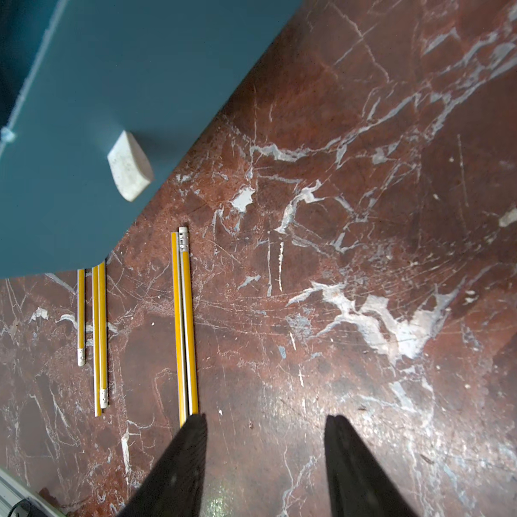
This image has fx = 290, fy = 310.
What's the distance to the yellow pencil near (103, 286) from the camera position? Give it in millimeters. Answer in JSON.
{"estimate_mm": 306}

Check: the yellow pencil near (103, 286) lies to the left of the end effector? Answer in JSON.
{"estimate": true}

